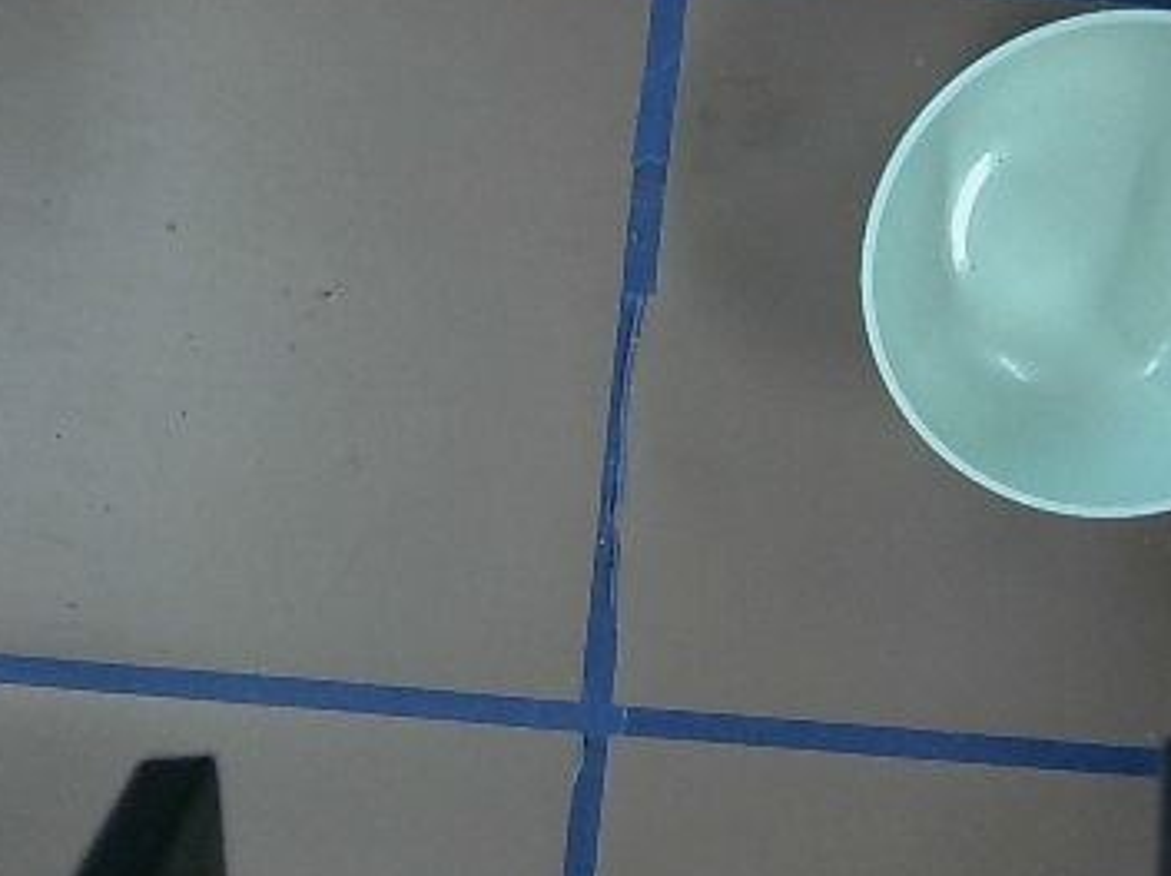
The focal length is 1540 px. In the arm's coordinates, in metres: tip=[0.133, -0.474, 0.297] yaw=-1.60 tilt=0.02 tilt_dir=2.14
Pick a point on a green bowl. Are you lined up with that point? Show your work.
Green bowl: pixel (1126, 243)
Going straight down, the gripper lands at: (623, 296)
Offset right in the image ≈ 0.147 m
Offset up in the image ≈ 0.014 m
Image right, in the arm's axes = (cos(yaw), sin(yaw)) = (cos(-1.60), sin(-1.60)) = (-0.029, -1.000)
Image up, in the arm's axes = (-sin(yaw), cos(yaw)) = (1.000, -0.029)
Move = offset right * image right + offset up * image up = 0.147 * (-0.029, -1.000) + 0.014 * (1.000, -0.029) = (0.010, -0.147) m
Target = tip + move = (0.133, -0.474) + (0.010, -0.147) = (0.143, -0.621) m
Distance to move = sqrt(0.010^2 + (-0.147)^2) = 0.147 m
Lined up (within 0.02 m)? 0.147 >= 0.02, so no
